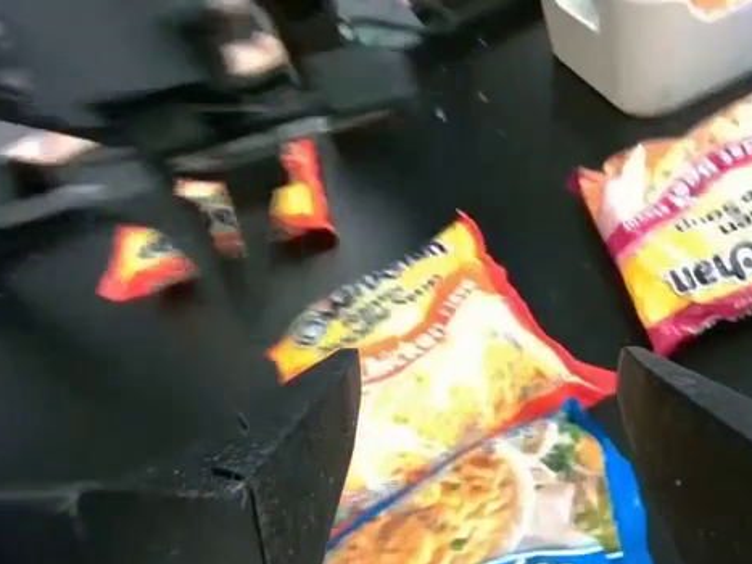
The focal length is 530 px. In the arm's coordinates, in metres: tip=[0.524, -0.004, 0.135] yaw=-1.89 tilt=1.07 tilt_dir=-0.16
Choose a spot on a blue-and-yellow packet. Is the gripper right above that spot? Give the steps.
Blue-and-yellow packet: pixel (504, 500)
Going straight down, the gripper lands at: (558, 502)
Error right in the image ≈ -0.017 m
Error up in the image ≈ 0.002 m
Image right, in the arm's axes = (cos(yaw), sin(yaw)) = (cos(-1.89), sin(-1.89)) = (-0.314, -0.949)
Image up, in the arm's axes = (-sin(yaw), cos(yaw)) = (0.949, -0.314)
Move = error right × image right + error up × image up = -0.017 × (-0.314, -0.949) + 0.002 × (0.949, -0.314) = (0.007, 0.016) m
New position = tip + move = (0.524, -0.004) + (0.007, 0.016) = (0.531, 0.012) m
Distance to move = √(0.007² + 0.016²) = 0.017 m
Lined up (within 0.02 m)? 0.017 < 0.02, so yes
